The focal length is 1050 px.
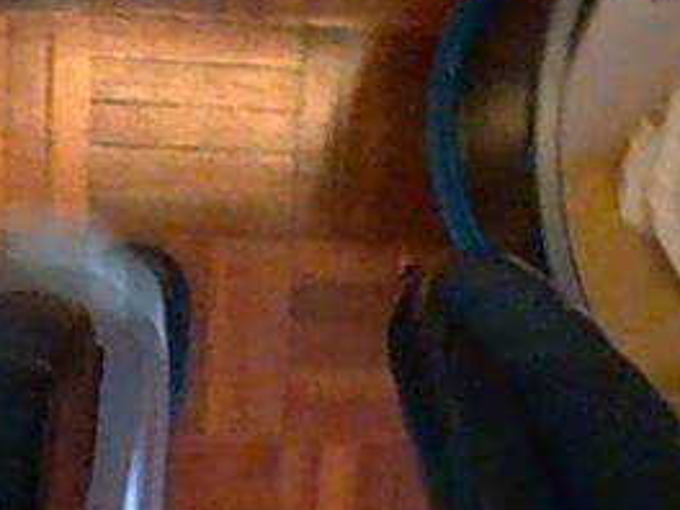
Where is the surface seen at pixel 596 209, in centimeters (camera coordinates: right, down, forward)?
(11.8, -1.9, 50.5)

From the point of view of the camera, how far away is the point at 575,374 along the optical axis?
73 millimetres

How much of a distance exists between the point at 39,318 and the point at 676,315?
451 mm

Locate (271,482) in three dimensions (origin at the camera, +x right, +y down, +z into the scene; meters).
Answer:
(-0.045, 0.148, 0.655)

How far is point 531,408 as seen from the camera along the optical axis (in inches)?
2.78

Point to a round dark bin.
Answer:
(495, 63)

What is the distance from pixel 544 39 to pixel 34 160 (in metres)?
0.33

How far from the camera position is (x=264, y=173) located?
63.7 cm

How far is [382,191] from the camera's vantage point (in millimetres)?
648

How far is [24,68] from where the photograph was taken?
0.61m

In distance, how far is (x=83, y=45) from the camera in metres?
0.61

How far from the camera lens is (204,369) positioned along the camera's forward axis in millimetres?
643

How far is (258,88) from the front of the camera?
63.6 centimetres

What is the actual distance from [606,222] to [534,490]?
0.46 metres

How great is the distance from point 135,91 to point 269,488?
0.26 meters
